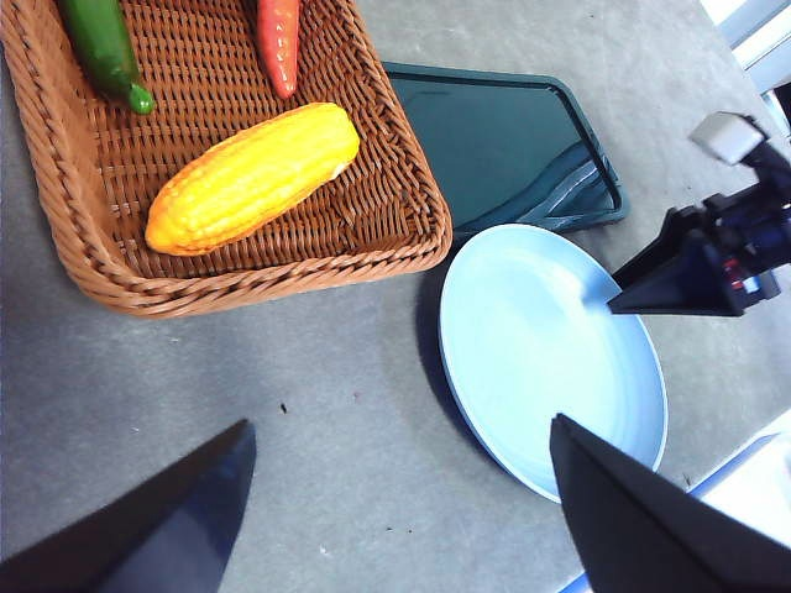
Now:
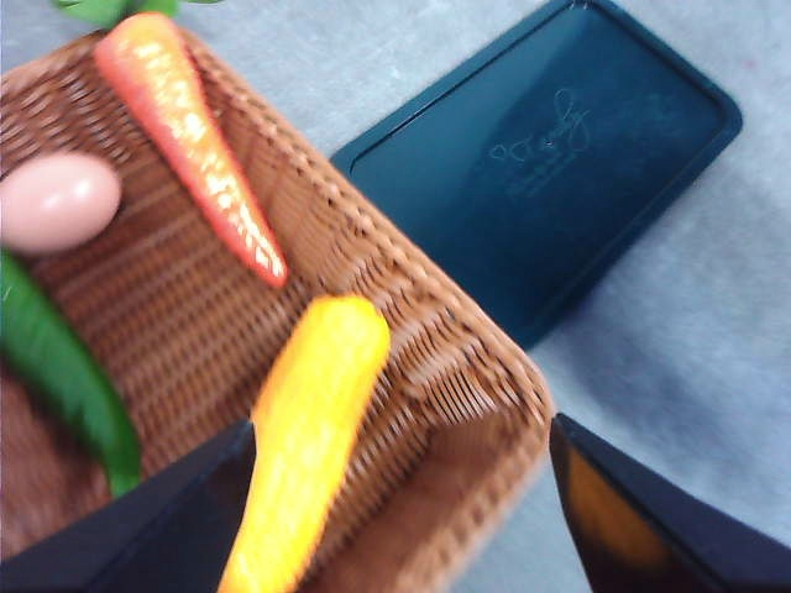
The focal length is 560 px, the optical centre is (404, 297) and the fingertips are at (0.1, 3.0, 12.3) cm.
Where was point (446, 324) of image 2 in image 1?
[400, 164]
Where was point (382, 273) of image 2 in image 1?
[370, 115]
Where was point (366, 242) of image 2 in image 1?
[369, 89]
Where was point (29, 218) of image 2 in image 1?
out of view
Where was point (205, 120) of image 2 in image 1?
out of view
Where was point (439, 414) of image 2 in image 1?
[358, 238]
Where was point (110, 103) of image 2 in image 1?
out of view
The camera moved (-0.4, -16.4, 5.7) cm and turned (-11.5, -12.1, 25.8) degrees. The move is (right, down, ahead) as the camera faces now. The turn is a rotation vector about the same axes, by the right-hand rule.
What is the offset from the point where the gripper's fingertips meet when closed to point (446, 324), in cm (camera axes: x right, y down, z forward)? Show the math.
In image 1: (400, 164)
Lens distortion: small
Corrected for the turn = (400, 164) rotated by (11.5, 12.1, -25.8) degrees = (431, 28)
Parallax in y = 28 - 324 = -296 px
Pixels from centre = 28 - 297 = -269 px
Depth = (focal length × move down - pixels from centre × move ahead) / parallax = (560 × (-16.4) - (-269) × 5.7) / (-296) = (-9184 - (-1533.3)) / (-296) = -7650.7 / (-296) = 25.8 cm
Right of the camera = (x - centre x) × depth / focal length = (446 - 404) × 25.8 / 560 = 1.9 cm
Down from the camera = (y - centre y) × depth / focal length = (324 - 297) × 25.8 / 560 = 1.2 cm
Offset = (right, down, depth) - fingertips = (1.9, 1.2, 25.8) - (0.1, 3.0, 12.3) = (1.8, -1.8, 13.5) cm
Would the fingertips close on that exact spot? no
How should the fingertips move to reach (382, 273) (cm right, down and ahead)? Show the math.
In image 1: (370, 115)
Lens distortion: small
Corrected for the turn = (370, 115) rotated by (11.5, 12.1, -25.8) degrees = (378, -5)
Parallax in y = -5 - 273 = -278 px
Pixels from centre = -5 - 297 = -302 px
Depth = (focal length × move down - pixels from centre × move ahead) / parallax = (560 × (-16.4) - (-302) × 5.7) / (-278) = (-9184 - (-1721.4)) / (-278) = -7462.6 / (-278) = 26.8 cm
Right of the camera = (x - centre x) × depth / focal length = (382 - 404) × 26.8 / 560 = -1.1 cm
Down from the camera = (y - centre y) × depth / focal length = (273 - 297) × 26.8 / 560 = -1.1 cm
Offset = (right, down, depth) - fingertips = (-1.1, -1.1, 26.8) - (0.1, 3.0, 12.3) = (-1.2, -4.1, 14.5) cm
Would the fingertips close on that exact spot? no
